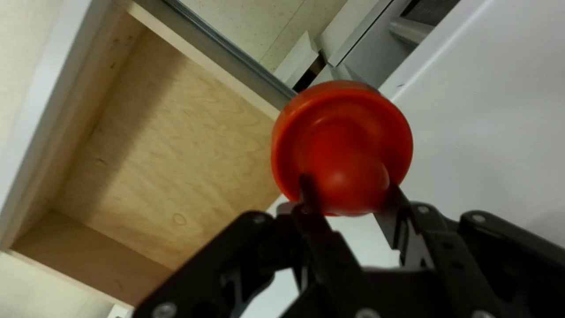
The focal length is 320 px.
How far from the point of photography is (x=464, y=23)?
0.226 meters

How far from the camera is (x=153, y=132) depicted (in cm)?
44.2

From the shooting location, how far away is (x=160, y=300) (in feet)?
0.269

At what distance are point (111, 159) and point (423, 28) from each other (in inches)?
20.92

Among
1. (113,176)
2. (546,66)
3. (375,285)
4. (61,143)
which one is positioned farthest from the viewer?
(113,176)

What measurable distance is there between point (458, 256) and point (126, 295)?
20.07 inches

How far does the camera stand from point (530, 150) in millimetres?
257

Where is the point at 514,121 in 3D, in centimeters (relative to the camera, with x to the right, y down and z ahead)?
(17.5, -3.0, 24.7)

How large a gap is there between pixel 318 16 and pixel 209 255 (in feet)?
3.614

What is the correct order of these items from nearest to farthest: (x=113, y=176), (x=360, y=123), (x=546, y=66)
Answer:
(x=360, y=123)
(x=546, y=66)
(x=113, y=176)

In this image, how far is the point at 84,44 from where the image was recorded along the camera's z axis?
0.918ft

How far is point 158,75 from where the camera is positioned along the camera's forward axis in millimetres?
404

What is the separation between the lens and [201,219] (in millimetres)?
514

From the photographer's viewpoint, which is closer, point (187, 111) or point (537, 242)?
point (537, 242)

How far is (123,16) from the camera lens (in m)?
0.300

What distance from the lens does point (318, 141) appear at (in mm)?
162

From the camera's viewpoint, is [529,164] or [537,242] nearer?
[537,242]

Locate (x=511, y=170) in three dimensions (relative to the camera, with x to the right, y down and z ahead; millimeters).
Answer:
(185, 8, 265)

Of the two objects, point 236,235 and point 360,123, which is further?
point 360,123

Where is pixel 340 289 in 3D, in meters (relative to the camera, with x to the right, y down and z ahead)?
(0.013, 0.031, 0.077)

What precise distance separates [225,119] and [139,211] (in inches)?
8.51

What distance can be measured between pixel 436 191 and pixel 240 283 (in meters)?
0.228
